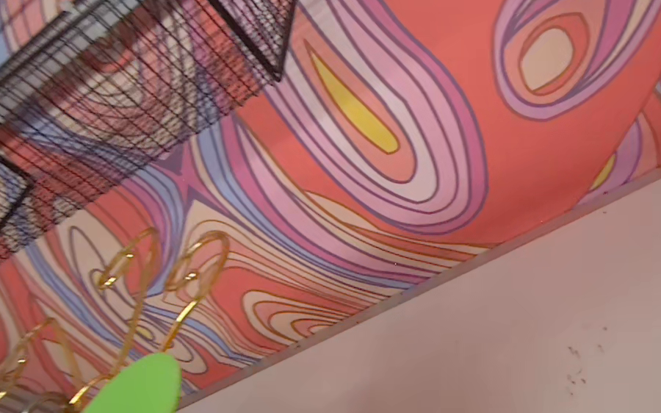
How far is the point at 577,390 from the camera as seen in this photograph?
1.426 ft

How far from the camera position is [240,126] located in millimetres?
590

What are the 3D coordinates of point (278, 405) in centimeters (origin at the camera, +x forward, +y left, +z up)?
(71.5, 6.4, -25.9)

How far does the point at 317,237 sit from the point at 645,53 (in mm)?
445

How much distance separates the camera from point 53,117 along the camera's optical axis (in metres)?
0.605

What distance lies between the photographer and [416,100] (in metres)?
0.539

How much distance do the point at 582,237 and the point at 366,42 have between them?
1.055 feet

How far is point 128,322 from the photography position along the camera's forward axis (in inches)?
32.09

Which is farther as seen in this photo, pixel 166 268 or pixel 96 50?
pixel 166 268

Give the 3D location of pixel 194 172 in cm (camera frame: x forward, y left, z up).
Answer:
(63.7, 15.1, 3.7)

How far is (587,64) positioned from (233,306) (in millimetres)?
572

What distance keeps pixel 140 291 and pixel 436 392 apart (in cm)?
43.5

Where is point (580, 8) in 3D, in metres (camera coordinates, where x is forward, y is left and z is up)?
(0.452, -0.248, 0.184)

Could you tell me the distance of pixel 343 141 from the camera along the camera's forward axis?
584 mm

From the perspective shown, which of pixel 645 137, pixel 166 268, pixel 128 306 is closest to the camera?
pixel 645 137

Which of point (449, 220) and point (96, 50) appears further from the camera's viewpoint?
point (449, 220)

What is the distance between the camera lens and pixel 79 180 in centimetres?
65.6

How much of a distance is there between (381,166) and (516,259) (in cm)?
20.0

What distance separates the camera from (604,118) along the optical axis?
514mm

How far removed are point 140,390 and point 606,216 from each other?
19.89 inches

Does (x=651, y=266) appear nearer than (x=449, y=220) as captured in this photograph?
Yes

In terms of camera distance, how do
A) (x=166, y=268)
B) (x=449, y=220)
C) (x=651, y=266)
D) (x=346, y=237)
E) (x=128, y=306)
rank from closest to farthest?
(x=651, y=266), (x=449, y=220), (x=346, y=237), (x=166, y=268), (x=128, y=306)

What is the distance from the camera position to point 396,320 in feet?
2.178
